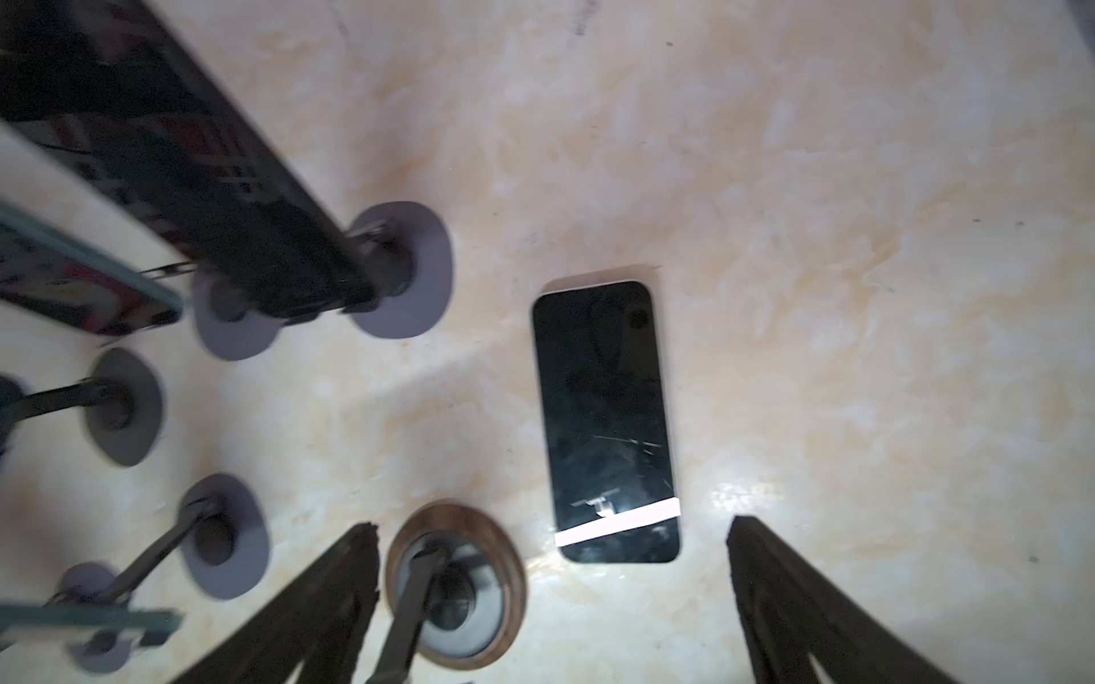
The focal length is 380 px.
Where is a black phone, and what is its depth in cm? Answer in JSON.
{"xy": [604, 420], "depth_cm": 21.7}
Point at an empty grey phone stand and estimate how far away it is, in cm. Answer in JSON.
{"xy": [457, 586], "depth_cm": 22.6}
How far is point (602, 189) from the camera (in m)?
0.221
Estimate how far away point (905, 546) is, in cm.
19.1
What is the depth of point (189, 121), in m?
0.119
